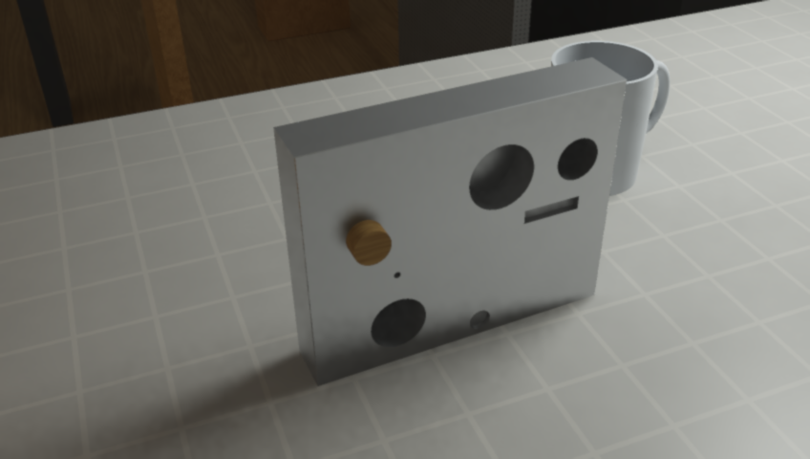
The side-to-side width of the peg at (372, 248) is 0.024 m.
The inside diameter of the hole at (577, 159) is 0.030 m.
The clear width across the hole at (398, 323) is 0.039 m.
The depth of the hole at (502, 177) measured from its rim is 0.023 m.
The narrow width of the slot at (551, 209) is 0.010 m.
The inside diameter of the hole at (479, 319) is 0.016 m.
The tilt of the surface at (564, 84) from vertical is 90°.
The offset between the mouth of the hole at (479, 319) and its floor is 0.004 m.
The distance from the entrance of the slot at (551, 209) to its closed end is 0.005 m.
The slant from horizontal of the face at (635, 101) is 90°.
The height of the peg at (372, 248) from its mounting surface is 0.012 m.
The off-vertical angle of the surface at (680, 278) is 90°.
